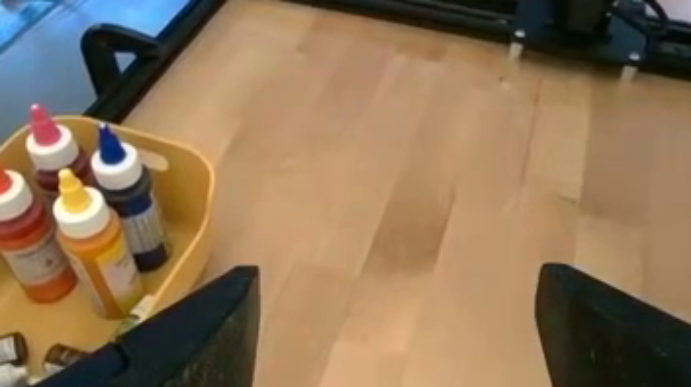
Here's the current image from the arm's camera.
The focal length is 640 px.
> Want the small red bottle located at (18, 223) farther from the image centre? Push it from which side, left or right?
right
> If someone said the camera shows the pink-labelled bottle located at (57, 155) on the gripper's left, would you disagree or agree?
agree
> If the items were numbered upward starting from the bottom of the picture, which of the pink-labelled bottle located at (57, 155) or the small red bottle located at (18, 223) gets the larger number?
the pink-labelled bottle
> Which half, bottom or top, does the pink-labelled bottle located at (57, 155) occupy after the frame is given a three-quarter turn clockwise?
bottom
